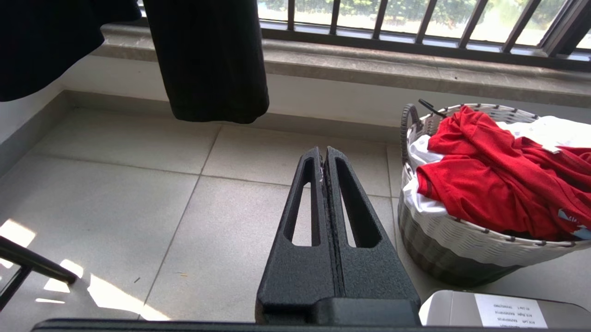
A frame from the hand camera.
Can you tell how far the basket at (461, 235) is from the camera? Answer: Around 52.4 cm.
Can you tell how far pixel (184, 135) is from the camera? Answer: Around 107.4 cm.
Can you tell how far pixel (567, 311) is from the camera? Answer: Around 48.1 cm.
